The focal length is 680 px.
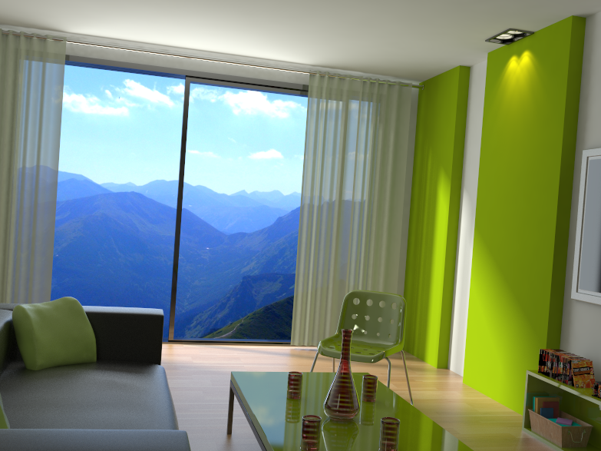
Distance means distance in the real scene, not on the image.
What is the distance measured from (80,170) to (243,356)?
23.3ft

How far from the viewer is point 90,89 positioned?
11825 mm

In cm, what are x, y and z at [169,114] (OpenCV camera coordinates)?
(-233, -196, 1226)

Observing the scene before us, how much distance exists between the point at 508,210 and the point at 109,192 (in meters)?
8.61

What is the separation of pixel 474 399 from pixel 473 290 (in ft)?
2.89

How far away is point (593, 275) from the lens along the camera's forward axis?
4004mm

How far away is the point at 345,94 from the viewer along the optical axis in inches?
252

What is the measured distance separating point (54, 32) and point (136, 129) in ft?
20.6

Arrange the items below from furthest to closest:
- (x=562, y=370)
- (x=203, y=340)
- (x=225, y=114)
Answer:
(x=225, y=114)
(x=203, y=340)
(x=562, y=370)

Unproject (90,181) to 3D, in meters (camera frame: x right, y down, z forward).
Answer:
(-3.60, -0.75, 11.88)

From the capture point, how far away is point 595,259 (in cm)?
400

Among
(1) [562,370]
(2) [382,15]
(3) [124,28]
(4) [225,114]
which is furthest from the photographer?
(4) [225,114]

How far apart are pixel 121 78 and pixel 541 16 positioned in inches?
355

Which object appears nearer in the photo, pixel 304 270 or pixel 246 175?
pixel 304 270

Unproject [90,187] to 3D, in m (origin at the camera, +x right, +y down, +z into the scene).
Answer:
(-3.61, -0.66, 11.89)

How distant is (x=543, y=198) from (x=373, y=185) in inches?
89.8

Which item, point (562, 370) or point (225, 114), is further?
point (225, 114)

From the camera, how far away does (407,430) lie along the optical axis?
9.52 ft

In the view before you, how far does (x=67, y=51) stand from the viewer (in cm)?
598

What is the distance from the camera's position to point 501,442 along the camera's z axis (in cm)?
392

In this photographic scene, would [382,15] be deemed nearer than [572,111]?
No

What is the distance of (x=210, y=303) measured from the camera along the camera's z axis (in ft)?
41.0

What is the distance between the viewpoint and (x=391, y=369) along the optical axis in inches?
225
